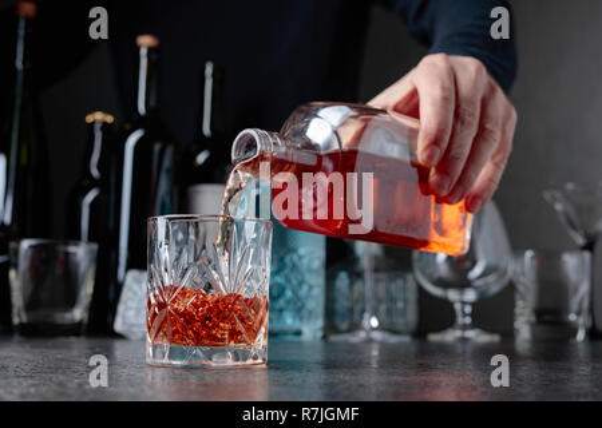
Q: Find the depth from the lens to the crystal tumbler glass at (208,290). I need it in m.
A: I'd estimate 0.696m.
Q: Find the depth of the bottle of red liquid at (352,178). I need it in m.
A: I'd estimate 0.793m.
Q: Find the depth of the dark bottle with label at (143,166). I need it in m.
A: I'd estimate 1.008m.
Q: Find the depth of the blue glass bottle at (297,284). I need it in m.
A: I'd estimate 1.012m.
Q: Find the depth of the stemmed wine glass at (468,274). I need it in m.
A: I'd estimate 1.098m.
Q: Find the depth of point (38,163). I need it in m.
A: I'd estimate 1.137m.
